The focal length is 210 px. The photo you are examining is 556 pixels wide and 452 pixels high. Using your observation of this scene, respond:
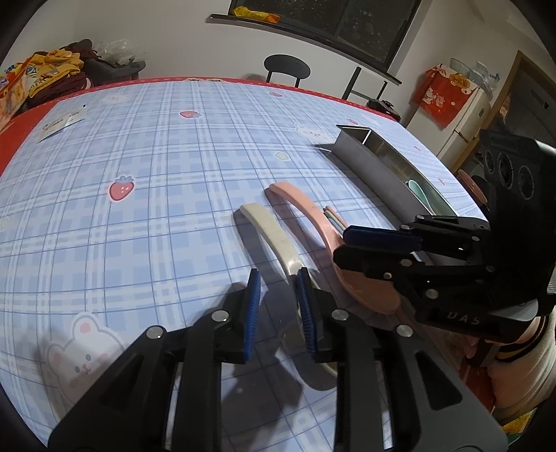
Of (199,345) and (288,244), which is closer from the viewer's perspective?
(199,345)

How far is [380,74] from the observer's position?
1260mm

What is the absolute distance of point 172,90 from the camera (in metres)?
0.30

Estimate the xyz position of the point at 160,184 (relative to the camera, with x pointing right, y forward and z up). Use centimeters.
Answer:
(-10.2, 16.4, 3.3)

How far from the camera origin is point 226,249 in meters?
0.15

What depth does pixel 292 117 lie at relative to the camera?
1.097ft

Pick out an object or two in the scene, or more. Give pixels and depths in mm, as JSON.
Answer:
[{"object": "cream spoon", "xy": [275, 240], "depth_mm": 141}, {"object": "black chair", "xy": [287, 68], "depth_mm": 903}]

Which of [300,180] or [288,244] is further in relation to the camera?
[300,180]

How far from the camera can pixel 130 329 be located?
0.09 meters

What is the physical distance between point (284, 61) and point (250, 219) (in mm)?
1098

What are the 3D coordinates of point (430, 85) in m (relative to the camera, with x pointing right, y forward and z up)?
(1.397, 1.269, 1.256)

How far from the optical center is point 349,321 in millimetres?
74

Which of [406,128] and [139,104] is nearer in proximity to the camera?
[139,104]

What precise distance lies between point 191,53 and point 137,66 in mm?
335

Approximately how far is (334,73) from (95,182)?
1553 millimetres

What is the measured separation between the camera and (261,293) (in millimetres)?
134

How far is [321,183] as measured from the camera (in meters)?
0.23

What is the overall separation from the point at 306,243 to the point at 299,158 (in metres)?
0.12
